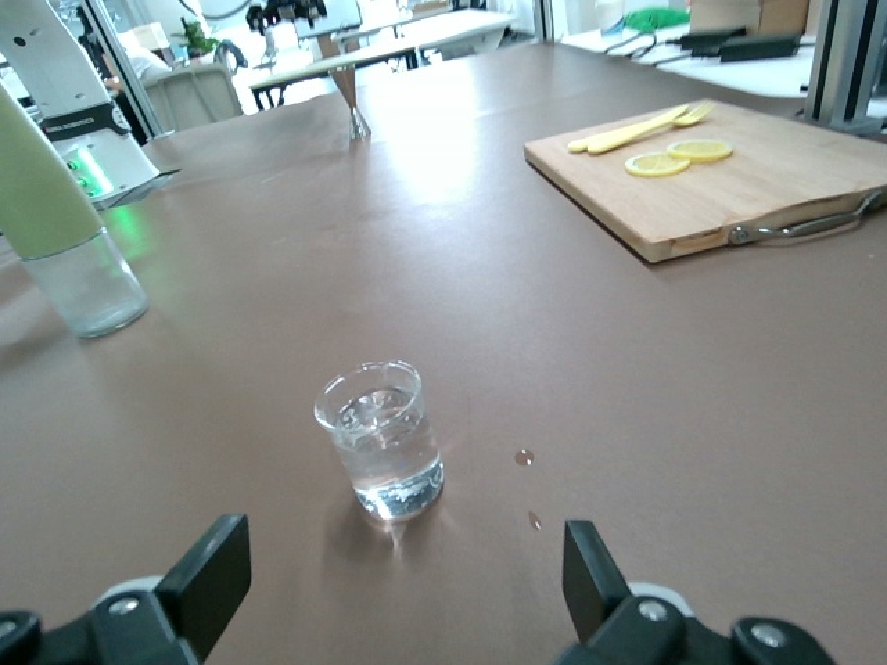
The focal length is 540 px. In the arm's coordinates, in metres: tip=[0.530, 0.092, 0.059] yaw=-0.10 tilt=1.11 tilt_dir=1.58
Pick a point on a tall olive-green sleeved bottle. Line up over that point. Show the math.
Tall olive-green sleeved bottle: pixel (50, 222)
Spot straight below the gripper: (457, 638)
Gap right in the image ≈ -0.312 m
Gap up in the image ≈ 0.317 m
Image right, in the arm's axes = (cos(yaw), sin(yaw)) = (cos(-0.10), sin(-0.10)) = (0.995, -0.100)
Image up, in the arm's axes = (-sin(yaw), cos(yaw)) = (0.100, 0.995)
Move = gap right × image right + gap up × image up = -0.312 × (0.995, -0.100) + 0.317 × (0.100, 0.995) = (-0.279, 0.347) m
New position = tip + move = (0.530, 0.092) + (-0.279, 0.347) = (0.251, 0.439) m
Distance to move = √((-0.279)² + 0.347²) = 0.445 m
Lined up before moving (within 0.02 m)? 0.445 ≥ 0.02, so no
